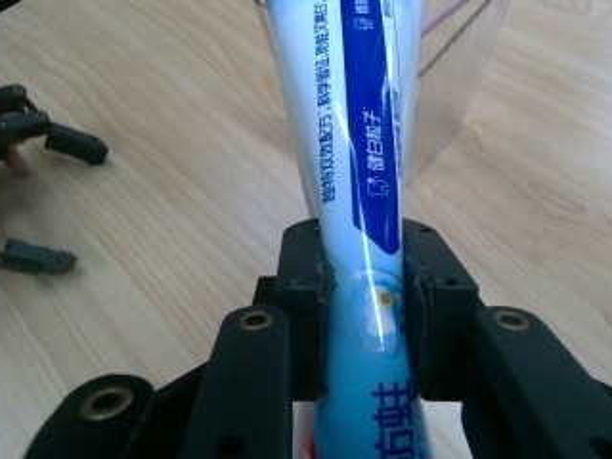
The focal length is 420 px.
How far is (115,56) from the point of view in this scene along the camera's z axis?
390mm

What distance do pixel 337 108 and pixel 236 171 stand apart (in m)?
0.226

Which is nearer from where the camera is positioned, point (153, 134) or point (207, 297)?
point (207, 297)

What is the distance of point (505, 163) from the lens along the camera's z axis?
27.7 cm

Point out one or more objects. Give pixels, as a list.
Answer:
- clear plastic container (456,65)

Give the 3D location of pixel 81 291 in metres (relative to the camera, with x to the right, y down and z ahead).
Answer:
(-0.149, 0.041, 0.281)

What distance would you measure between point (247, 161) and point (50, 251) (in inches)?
5.54

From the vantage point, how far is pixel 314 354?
78 mm

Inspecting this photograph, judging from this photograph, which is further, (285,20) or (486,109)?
(486,109)

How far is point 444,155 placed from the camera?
287 mm

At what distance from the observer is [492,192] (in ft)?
0.880

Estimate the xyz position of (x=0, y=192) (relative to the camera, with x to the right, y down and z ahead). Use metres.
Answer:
(-0.239, -0.029, 0.333)

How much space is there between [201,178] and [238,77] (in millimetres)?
103

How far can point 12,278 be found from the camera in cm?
29.4

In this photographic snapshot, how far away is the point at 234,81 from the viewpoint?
13.79 inches

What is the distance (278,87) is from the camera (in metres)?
0.340

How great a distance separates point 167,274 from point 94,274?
2.07 inches

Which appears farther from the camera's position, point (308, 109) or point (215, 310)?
point (215, 310)
